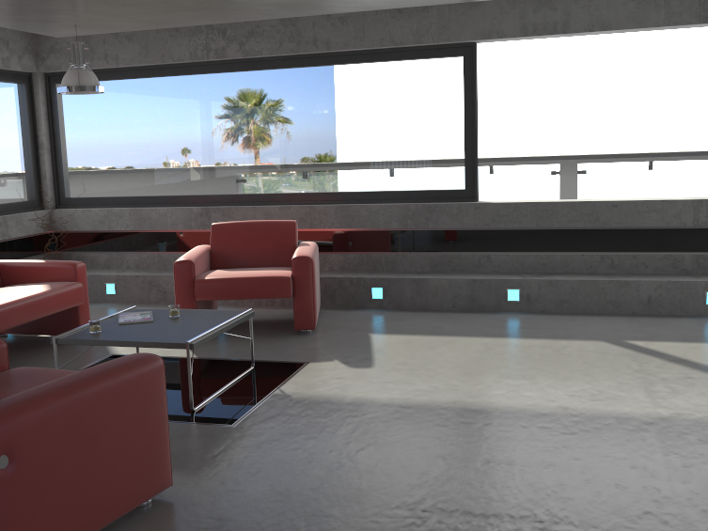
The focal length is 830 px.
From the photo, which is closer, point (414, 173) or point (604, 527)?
point (604, 527)

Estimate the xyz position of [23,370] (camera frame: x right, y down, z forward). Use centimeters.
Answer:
(-163, 52, 406)

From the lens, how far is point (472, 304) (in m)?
7.72

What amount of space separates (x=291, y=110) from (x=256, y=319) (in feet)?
7.37

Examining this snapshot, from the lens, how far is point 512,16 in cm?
763

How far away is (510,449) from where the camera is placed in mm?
4261

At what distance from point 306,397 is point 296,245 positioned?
263cm

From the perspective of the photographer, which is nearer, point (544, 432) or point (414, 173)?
point (544, 432)

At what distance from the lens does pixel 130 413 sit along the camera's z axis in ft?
11.4

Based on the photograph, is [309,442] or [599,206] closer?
[309,442]

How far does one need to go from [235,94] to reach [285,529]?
599 centimetres

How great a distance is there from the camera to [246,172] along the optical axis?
8710 millimetres

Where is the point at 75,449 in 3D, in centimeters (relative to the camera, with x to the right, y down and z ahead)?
(-108, 72, 320)

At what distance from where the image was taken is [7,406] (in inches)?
117

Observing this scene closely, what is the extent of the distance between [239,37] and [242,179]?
4.75 ft

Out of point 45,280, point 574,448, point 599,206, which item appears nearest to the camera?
point 574,448

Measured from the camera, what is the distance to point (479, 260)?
8.04 m

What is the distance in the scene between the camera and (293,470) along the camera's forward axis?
4.06 meters

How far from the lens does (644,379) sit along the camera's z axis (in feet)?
17.8

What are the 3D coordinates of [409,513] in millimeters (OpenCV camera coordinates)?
(235, 1056, 3554)

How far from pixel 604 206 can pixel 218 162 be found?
390 cm

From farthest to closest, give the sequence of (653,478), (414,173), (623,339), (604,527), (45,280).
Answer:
(414,173) → (45,280) → (623,339) → (653,478) → (604,527)

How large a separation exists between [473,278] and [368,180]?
1.53m
